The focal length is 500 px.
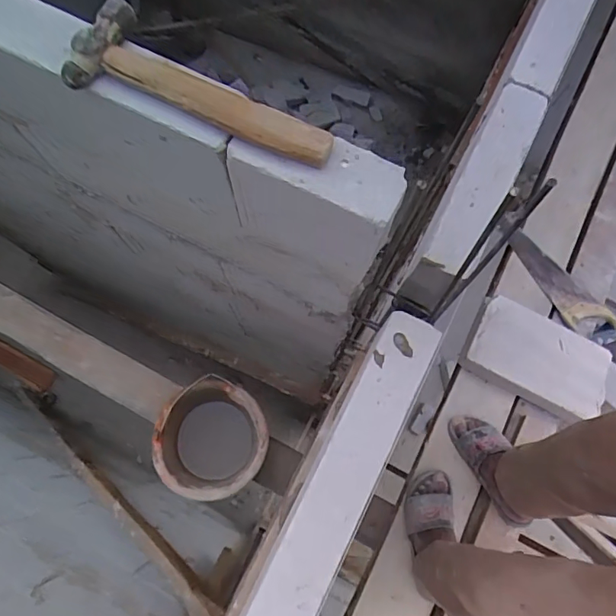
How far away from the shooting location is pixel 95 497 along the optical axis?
2.033 metres

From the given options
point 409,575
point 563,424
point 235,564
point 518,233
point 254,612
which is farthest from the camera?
point 235,564

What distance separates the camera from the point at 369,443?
0.674 metres

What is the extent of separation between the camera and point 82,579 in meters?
1.363

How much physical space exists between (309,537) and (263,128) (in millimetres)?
491

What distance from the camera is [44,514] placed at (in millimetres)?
1660

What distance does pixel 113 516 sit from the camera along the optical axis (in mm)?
1848

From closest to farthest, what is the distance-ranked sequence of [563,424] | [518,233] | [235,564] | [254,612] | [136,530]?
[254,612], [563,424], [518,233], [136,530], [235,564]

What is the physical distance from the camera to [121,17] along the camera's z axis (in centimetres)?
52.3

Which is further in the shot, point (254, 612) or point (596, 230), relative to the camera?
point (596, 230)

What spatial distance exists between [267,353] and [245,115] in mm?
1422

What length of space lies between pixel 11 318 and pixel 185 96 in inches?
43.80

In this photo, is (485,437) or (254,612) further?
(485,437)

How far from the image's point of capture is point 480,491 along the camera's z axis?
1.219m

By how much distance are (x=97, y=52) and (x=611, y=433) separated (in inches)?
32.22

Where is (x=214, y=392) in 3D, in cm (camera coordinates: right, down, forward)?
(-22.2, 20.1, 119.2)

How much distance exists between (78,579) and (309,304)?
3.487ft

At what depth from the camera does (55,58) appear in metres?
0.545

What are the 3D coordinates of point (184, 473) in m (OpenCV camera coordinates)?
(-0.289, 0.387, 1.167)

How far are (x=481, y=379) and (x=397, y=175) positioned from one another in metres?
0.927

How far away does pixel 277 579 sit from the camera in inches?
24.18

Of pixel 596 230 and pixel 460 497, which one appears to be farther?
pixel 596 230

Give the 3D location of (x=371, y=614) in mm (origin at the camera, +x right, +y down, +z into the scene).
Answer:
(144, 694, 1135)
